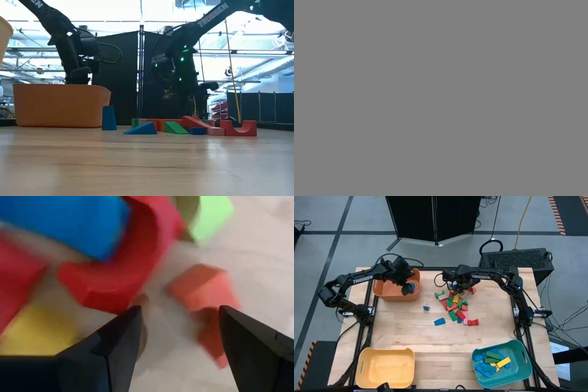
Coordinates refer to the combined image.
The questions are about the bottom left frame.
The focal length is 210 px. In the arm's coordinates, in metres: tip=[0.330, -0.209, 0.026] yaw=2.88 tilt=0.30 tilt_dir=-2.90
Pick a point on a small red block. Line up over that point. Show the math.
Small red block: pixel (207, 291)
Where the gripper would land: (163, 294)
Offset right in the picture ≈ 0.018 m
Offset up in the picture ≈ 0.009 m
Picture right, in the arm's axes = (cos(yaw), sin(yaw)) = (cos(2.88), sin(2.88)) = (-0.966, 0.259)
Picture up, in the arm's axes = (-sin(yaw), cos(yaw)) = (-0.259, -0.966)
Move = offset right × picture right + offset up × picture up = 0.018 × (-0.966, 0.259) + 0.009 × (-0.259, -0.966) = (-0.020, -0.004) m
New position = tip + move = (0.330, -0.209) + (-0.020, -0.004) = (0.310, -0.213) m
Length of the move = √((-0.020)² + (-0.004)²) = 0.02040 m
Lined up before the move (within 0.02 m)? 0.02040 ≥ 0.02, so no
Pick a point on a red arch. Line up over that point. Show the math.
Red arch: pixel (127, 257)
Where the gripper would land: (163, 294)
Offset right in the picture ≈ -0.025 m
Offset up in the picture ≈ 0.029 m
Picture right, in the arm's axes = (cos(yaw), sin(yaw)) = (cos(2.88), sin(2.88)) = (-0.966, 0.259)
Picture up, in the arm's axes = (-sin(yaw), cos(yaw)) = (-0.259, -0.966)
Move = offset right × picture right + offset up × picture up = -0.025 × (-0.966, 0.259) + 0.029 × (-0.259, -0.966) = (0.017, -0.034) m
New position = tip + move = (0.330, -0.209) + (0.017, -0.034) = (0.347, -0.243) m
Length of the move = √(0.017² + (-0.034)²) = 0.038 m
Lined up before the move (within 0.02 m)? 0.038 ≥ 0.02, so no
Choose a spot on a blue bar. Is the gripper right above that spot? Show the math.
Blue bar: pixel (37, 201)
Where the gripper would land: (163, 294)
Offset right in the picture ≈ -0.062 m
Offset up in the picture ≈ 0.054 m
Picture right, in the arm's axes = (cos(yaw), sin(yaw)) = (cos(2.88), sin(2.88)) = (-0.966, 0.259)
Picture up, in the arm's axes = (-sin(yaw), cos(yaw)) = (-0.259, -0.966)
Move = offset right × picture right + offset up × picture up = -0.062 × (-0.966, 0.259) + 0.054 × (-0.259, -0.966) = (0.046, -0.068) m
New position = tip + move = (0.330, -0.209) + (0.046, -0.068) = (0.376, -0.277) m
Length of the move = √(0.046² + (-0.068)²) = 0.082 m
Lined up (within 0.02 m)? 0.082 ≥ 0.02, so no
